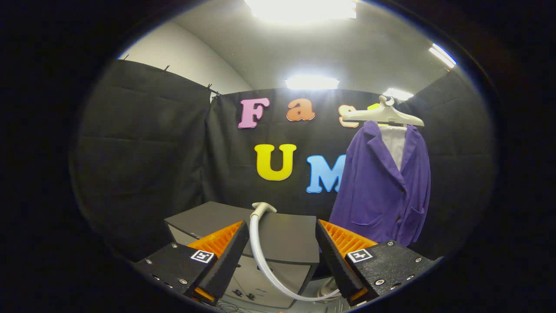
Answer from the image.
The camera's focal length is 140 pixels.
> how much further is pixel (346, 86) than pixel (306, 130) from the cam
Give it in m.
Approximately 1.356 m
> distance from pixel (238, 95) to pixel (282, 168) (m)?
Approximately 0.828 m
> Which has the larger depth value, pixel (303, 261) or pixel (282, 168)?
Pixel (282, 168)
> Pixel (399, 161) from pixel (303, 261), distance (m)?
Approximately 0.455 m
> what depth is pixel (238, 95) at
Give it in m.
Approximately 1.098 m
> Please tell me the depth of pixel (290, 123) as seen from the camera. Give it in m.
Approximately 1.040 m
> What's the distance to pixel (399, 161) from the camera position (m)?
Approximately 0.366 m
